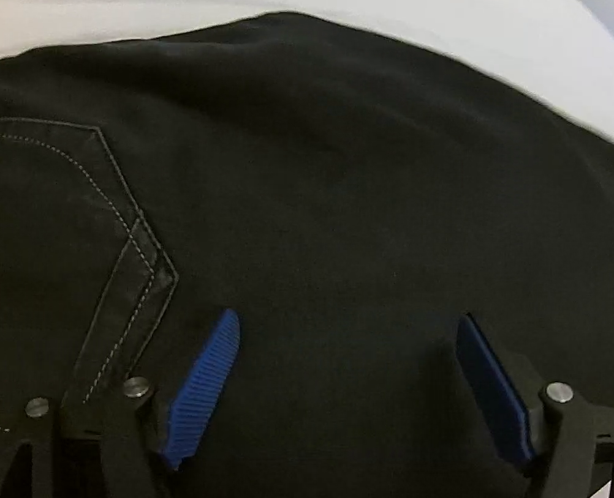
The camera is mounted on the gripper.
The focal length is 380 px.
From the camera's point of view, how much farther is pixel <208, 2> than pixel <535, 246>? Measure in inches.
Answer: About 1.9 inches
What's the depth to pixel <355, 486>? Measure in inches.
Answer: About 4.3 inches
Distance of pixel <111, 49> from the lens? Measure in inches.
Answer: About 6.2 inches
